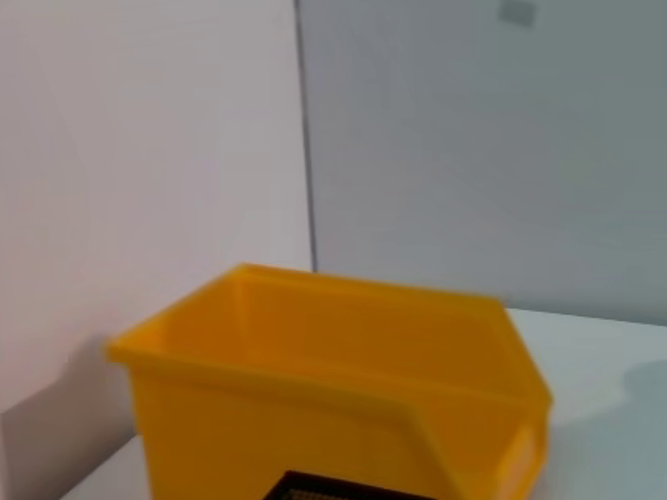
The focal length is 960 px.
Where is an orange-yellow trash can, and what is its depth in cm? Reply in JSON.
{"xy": [329, 353], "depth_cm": 61.7}
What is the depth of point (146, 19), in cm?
65.6
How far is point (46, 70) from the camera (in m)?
0.575
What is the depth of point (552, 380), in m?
0.727
